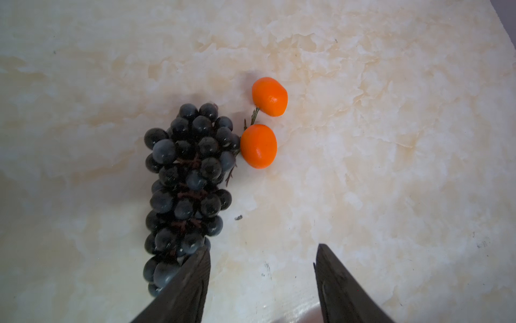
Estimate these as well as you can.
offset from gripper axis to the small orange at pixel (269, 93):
right by 1cm, up by 6cm
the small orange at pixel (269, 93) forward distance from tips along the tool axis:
13cm
